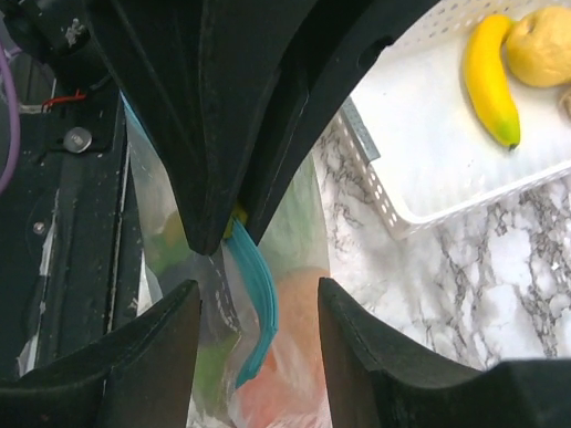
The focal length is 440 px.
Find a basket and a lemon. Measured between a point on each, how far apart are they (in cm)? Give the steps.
Basket: at (431, 165), depth ≈ 44.4 cm
Lemon: at (551, 43), depth ≈ 41.2 cm
Offset in the image plane ≈ 15.4 cm
Depth offset = 44.4 - 41.2 = 3.2 cm
Total distance = sqrt(offset in the image plane^2 + depth offset^2) = sqrt(15.4^2 + 3.2^2) = 15.7 cm
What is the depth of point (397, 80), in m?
0.474
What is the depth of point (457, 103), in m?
0.463
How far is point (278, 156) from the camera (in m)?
0.114
